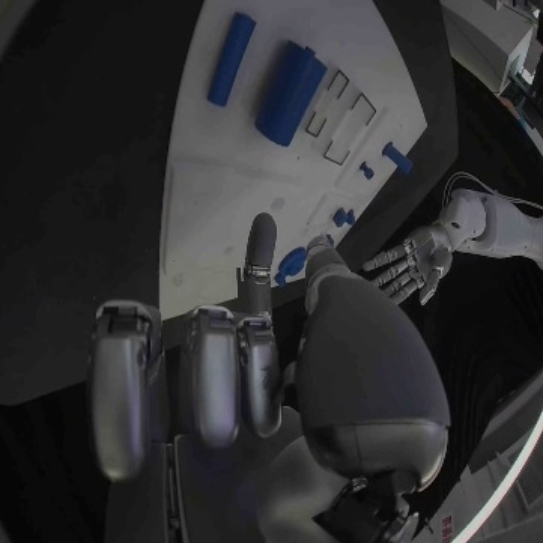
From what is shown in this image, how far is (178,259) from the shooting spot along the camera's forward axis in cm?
20.3

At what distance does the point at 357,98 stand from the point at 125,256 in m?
0.266

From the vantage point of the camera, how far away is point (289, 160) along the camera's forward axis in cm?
20.8

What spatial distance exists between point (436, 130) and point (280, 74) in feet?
1.376

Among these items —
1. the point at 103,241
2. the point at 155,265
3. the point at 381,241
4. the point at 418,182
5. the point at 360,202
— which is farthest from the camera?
the point at 381,241

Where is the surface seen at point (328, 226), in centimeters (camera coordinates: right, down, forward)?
(10.3, -6.7, 35.6)

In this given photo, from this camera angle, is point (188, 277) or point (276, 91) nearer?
point (276, 91)

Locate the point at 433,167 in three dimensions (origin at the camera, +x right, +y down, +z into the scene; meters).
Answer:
(0.469, -0.255, 0.450)

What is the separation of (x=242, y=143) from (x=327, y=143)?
0.089m

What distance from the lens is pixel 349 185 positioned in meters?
0.295

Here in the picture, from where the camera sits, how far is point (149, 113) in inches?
4.27

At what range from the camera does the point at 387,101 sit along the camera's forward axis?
0.201 metres

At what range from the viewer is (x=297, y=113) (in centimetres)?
13.4

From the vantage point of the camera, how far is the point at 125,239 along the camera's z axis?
16.8 centimetres

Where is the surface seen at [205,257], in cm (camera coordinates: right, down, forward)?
(-7.7, -1.3, 22.9)

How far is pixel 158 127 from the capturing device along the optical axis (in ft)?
0.390

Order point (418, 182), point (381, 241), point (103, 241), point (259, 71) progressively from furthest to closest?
point (381, 241) → point (418, 182) → point (103, 241) → point (259, 71)

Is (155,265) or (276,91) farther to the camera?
(155,265)

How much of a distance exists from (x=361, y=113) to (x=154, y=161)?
199 millimetres

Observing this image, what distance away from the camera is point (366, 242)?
0.590 meters

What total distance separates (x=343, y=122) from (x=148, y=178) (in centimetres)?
18.6

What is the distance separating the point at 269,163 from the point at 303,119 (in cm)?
4.9

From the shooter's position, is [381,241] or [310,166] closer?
[310,166]
